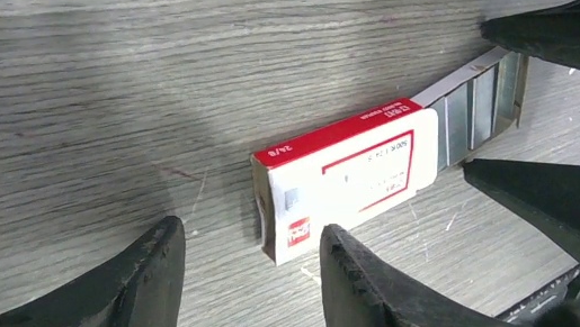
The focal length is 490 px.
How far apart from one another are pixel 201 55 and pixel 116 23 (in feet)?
0.08

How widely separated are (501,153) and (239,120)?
0.547ft

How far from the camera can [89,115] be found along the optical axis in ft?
0.38

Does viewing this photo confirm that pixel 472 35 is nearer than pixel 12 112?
No

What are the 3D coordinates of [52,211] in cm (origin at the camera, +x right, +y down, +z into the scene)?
(-6.2, 1.3, 12.2)

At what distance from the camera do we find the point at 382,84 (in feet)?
0.58

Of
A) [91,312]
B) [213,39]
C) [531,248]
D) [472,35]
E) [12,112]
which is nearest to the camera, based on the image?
[91,312]

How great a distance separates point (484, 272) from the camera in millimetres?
315

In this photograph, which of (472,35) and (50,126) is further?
(472,35)

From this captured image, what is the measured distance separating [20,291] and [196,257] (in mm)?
54

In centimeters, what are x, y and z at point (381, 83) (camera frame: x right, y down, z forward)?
(3.2, -2.9, 17.8)

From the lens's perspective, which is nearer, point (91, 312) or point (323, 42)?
point (91, 312)

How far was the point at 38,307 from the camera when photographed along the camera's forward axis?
76mm

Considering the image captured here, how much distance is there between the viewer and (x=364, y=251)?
0.12 m

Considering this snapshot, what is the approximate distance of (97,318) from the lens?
0.229 ft

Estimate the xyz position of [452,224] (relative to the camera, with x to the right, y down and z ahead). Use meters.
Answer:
(0.084, 0.032, 0.258)

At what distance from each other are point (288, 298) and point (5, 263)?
113 millimetres

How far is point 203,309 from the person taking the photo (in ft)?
0.57

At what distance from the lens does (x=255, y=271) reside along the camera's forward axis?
0.592ft

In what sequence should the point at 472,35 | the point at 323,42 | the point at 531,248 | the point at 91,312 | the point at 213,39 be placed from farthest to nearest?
1. the point at 531,248
2. the point at 472,35
3. the point at 323,42
4. the point at 213,39
5. the point at 91,312

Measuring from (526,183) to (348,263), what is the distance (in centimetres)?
14.8

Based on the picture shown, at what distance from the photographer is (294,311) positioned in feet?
0.68

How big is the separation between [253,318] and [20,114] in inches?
4.80
